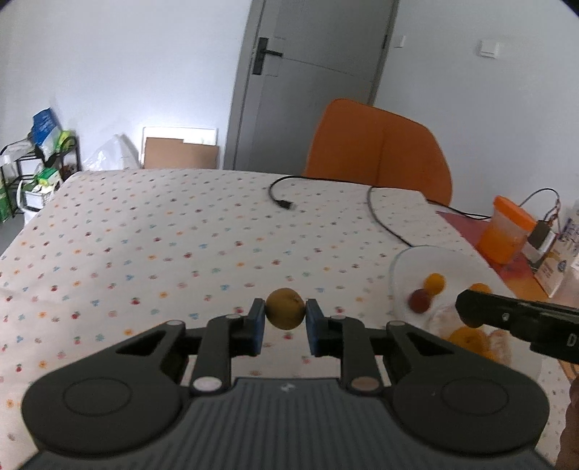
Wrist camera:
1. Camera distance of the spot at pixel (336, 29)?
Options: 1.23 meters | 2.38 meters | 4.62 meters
1.23 meters
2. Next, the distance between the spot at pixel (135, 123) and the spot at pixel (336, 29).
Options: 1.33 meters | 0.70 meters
1.33 meters
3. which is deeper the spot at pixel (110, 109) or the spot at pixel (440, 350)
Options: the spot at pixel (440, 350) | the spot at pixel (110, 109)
the spot at pixel (110, 109)
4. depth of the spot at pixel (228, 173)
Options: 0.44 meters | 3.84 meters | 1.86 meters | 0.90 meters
0.44 meters
